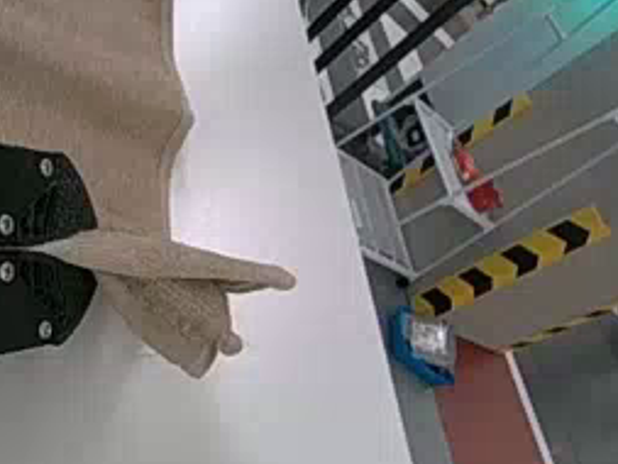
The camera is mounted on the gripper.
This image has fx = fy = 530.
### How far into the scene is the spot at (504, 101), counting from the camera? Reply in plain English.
It's about 2.34 meters away.

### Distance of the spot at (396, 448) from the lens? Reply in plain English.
I'd estimate 0.36 meters.

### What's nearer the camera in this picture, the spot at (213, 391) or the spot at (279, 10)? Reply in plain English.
The spot at (213, 391) is closest.

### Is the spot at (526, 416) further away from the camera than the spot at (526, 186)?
yep

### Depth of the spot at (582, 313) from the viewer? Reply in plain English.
About 2.48 meters.

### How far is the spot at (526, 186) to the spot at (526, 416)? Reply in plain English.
~1.25 meters

